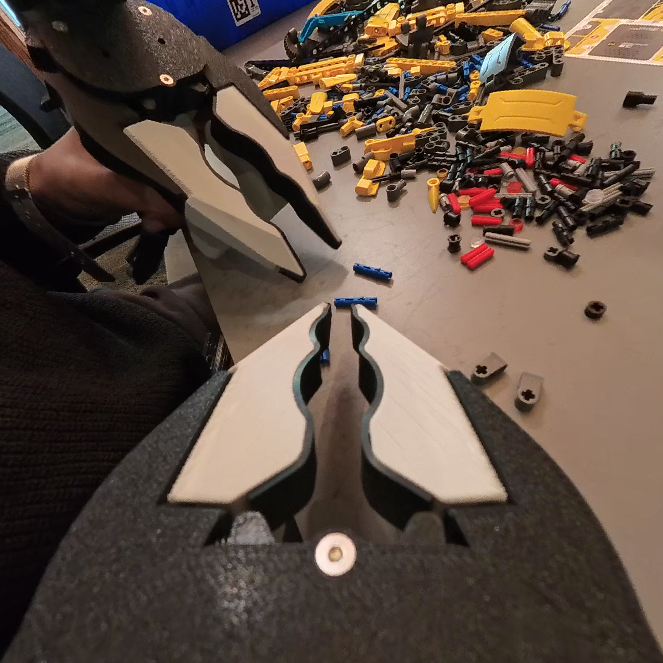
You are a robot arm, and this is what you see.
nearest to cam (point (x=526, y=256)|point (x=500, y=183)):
Point (x=526, y=256)
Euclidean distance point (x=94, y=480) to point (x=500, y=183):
28.8 centimetres
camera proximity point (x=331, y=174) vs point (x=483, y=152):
Point (x=483, y=152)
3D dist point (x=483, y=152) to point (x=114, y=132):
20.9 centimetres
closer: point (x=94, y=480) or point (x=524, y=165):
Point (x=94, y=480)
